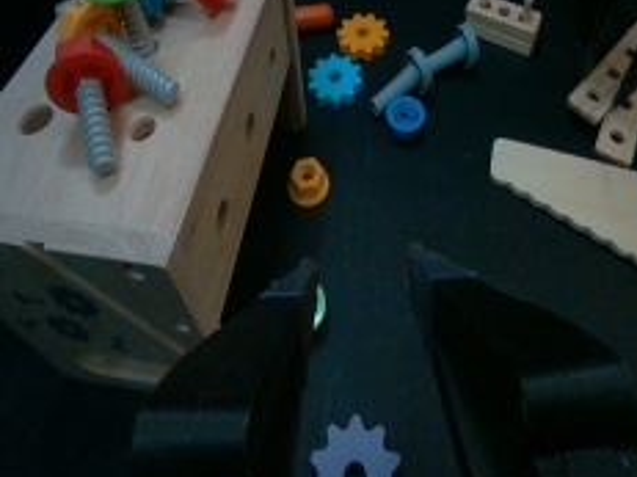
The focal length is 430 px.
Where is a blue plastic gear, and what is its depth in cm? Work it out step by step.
Location: (335, 81)
Endpoints: (317, 63), (352, 99)
Apparent span = √((352 - 317)² + (99 - 63)²) = 50 px
True span ≈ 4.8 cm
Depth = focal length × true span / apparent span = 430 × 4.8 / 50 = 41.3 cm
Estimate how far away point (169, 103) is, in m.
0.217
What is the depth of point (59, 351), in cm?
25.8
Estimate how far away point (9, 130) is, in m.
0.217
